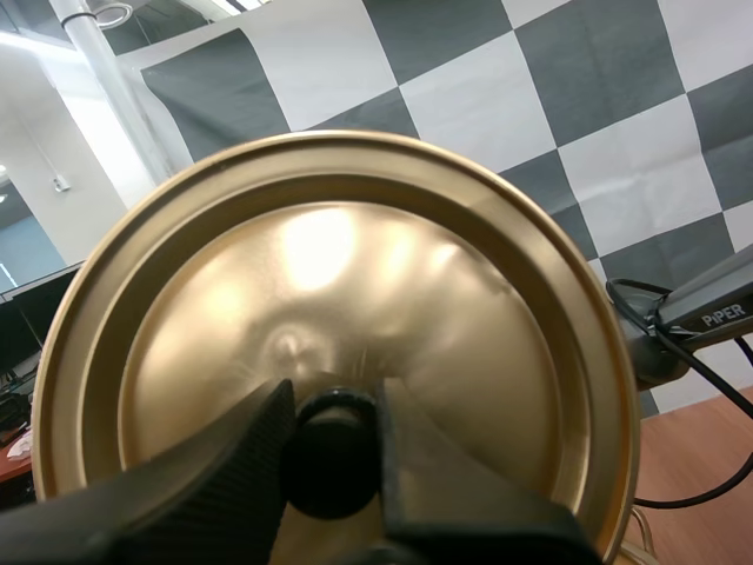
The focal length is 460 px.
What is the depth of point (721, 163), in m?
0.557
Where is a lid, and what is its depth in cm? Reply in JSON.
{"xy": [322, 259], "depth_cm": 14.7}
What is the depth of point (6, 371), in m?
2.583
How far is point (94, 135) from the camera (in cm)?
332.9
